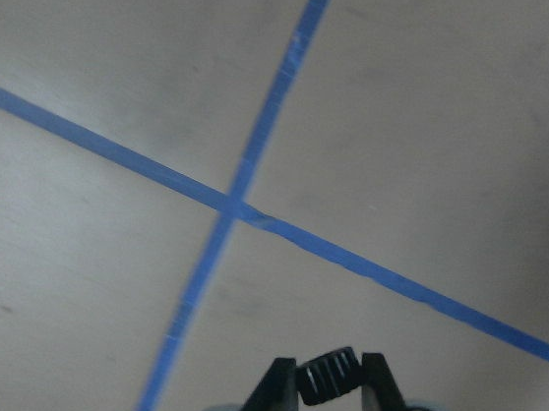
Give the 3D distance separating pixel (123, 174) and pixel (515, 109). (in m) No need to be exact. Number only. 0.22
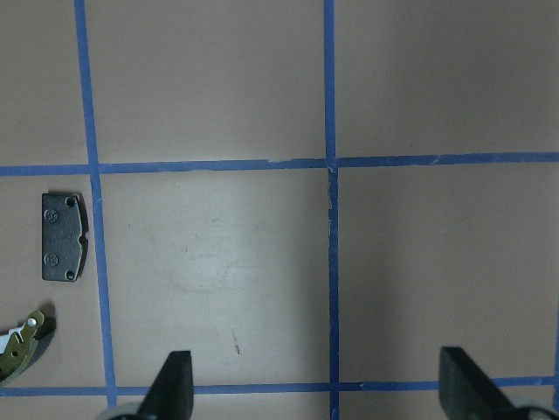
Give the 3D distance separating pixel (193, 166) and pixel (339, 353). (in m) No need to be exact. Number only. 0.25
